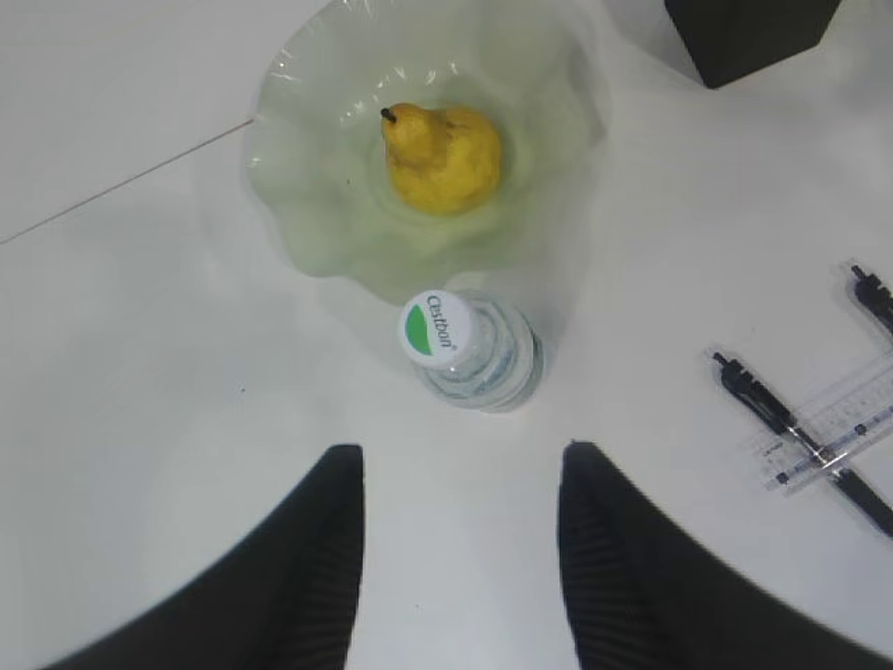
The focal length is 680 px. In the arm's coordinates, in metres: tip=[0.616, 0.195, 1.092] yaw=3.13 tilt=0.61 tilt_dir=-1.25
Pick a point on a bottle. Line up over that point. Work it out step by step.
Bottle: at (472, 348)
Spot straight below the gripper: (564, 468)
Error right in the image ≈ -0.025 m
Error up in the image ≈ 0.049 m
Image right, in the arm's axes = (cos(yaw), sin(yaw)) = (cos(3.13), sin(3.13)) = (-1.000, 0.012)
Image up, in the arm's axes = (-sin(yaw), cos(yaw)) = (-0.012, -1.000)
Move = error right * image right + error up * image up = -0.025 * (-1.000, 0.012) + 0.049 * (-0.012, -1.000) = (0.024, -0.049) m
Goal = tip + move = (0.616, 0.195) + (0.024, -0.049) = (0.640, 0.146) m
Distance to move = sqrt(0.024^2 + (-0.049)^2) = 0.055 m
Lined up to begin with (within 0.02 m)? 0.055 >= 0.02, so no
